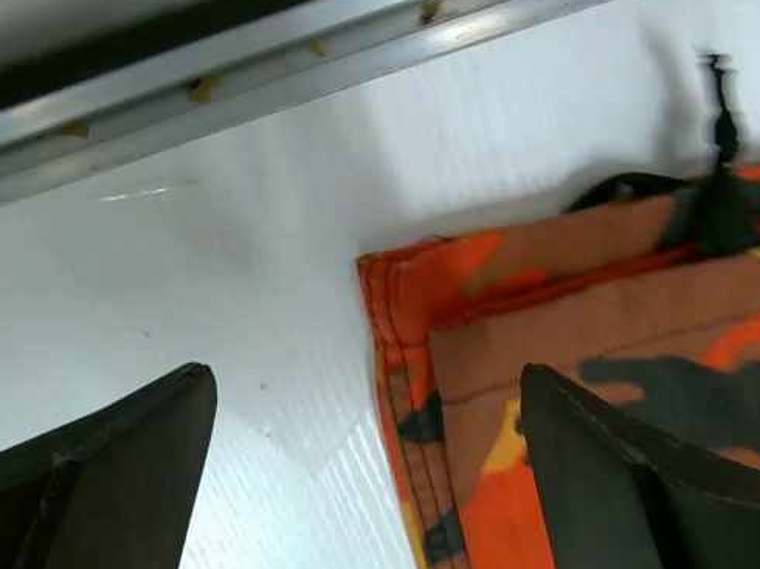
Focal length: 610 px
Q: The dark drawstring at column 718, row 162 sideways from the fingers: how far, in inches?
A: Right 4.0 inches.
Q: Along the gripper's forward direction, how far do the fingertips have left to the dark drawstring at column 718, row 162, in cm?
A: 6.1 centimetres.
